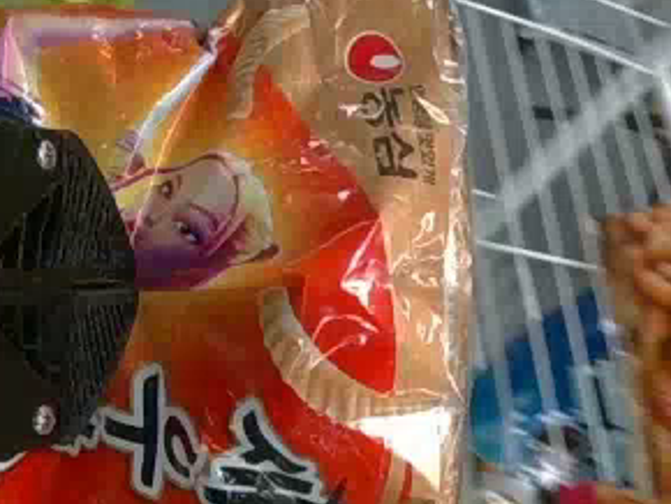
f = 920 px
### Distance of the spot at (x=237, y=440) from the lens, in cm?
18.2 cm

### How do the spot at (x=262, y=442) and the spot at (x=618, y=431) compare, which is closer to the camera?
The spot at (x=262, y=442)

### Where along the depth axis is the spot at (x=512, y=199), counting from the camera, in cm?
70.0 cm

### What's the spatial distance between the spot at (x=237, y=440) and the spot at (x=186, y=278), in cm?
3.4 cm

### depth of the spot at (x=179, y=445)
(in cm)
18.7 cm

### Looking at this photo, what's the depth of the spot at (x=186, y=278), in cm?
18.7 cm

